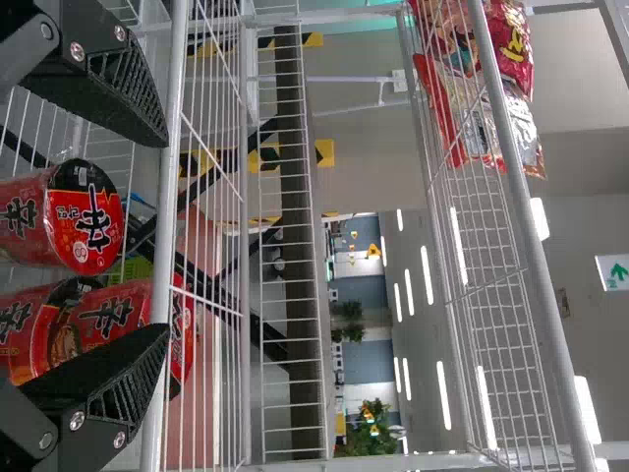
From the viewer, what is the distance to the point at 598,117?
1654 mm

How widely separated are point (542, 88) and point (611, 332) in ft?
4.64

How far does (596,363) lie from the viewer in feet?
7.11

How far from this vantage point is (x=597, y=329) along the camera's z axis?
2.19m

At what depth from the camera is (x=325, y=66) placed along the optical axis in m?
1.85

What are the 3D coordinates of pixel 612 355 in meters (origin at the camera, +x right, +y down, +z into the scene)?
(1.619, 0.673, 2.113)

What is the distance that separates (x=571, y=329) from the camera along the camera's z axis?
2286 millimetres

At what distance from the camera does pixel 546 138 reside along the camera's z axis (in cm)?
168.7

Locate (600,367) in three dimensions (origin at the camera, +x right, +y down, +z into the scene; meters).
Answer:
(1.578, 0.750, 2.146)

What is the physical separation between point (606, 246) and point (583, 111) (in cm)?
90.5

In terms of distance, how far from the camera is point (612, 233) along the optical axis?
2.12 metres

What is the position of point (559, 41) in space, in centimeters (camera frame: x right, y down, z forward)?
(113.8, -90.9, 181.2)

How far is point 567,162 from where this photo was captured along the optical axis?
6.264 ft

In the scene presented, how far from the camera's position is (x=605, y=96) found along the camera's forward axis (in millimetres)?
1683

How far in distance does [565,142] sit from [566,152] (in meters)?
0.11
